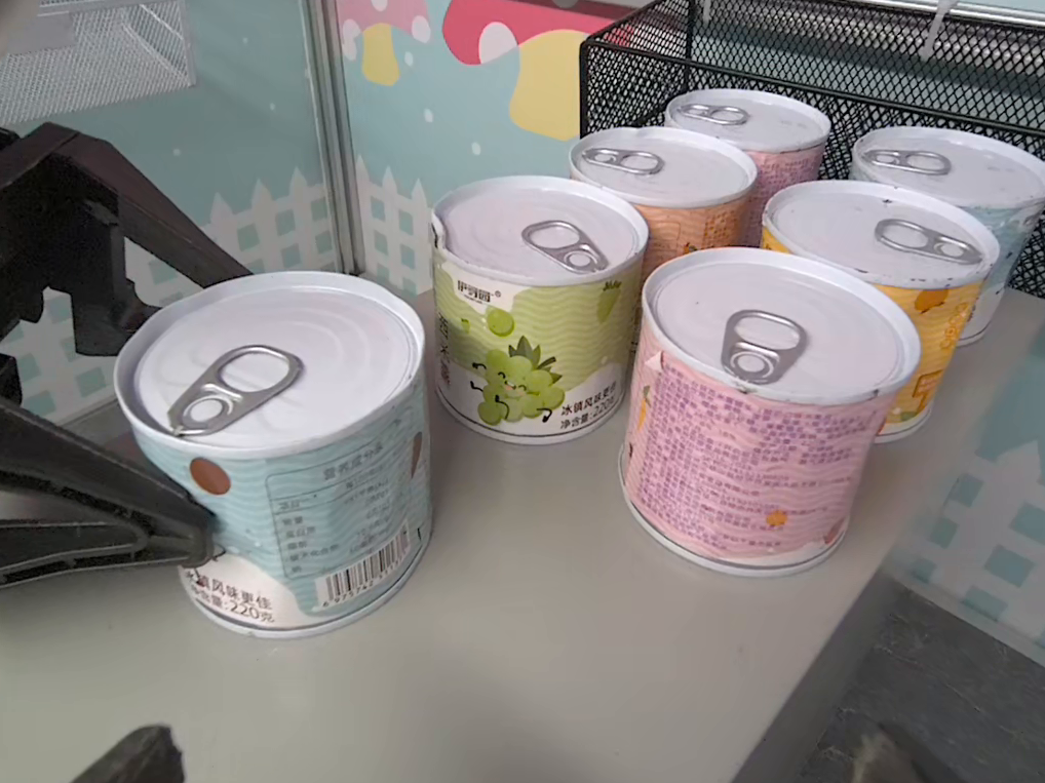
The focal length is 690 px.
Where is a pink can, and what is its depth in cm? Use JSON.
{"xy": [782, 350], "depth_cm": 18.3}
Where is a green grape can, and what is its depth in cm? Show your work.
Position in the image: (543, 243)
Edge pixels: (539, 177), (539, 442)
Size in the image = 442 - 177 = 265 px
Actual size ≈ 9.6 cm
Distance from the camera = focal length · actual size / size in the image = 690 · 9.6 / 265 = 25.0 cm
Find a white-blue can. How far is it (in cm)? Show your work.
Position in the image: (269, 380)
Edge pixels: (241, 279), (359, 616)
Size in the image = √((359 - 241)² + (616 - 279)²) = 357 px
Actual size ≈ 9.4 cm
Distance from the camera = focal length · actual size / size in the image = 690 · 9.4 / 357 = 18.2 cm
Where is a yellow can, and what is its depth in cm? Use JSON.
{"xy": [913, 243], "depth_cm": 23.3}
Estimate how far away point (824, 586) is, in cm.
20.0
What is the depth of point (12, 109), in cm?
56.5
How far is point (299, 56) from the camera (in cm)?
90.3
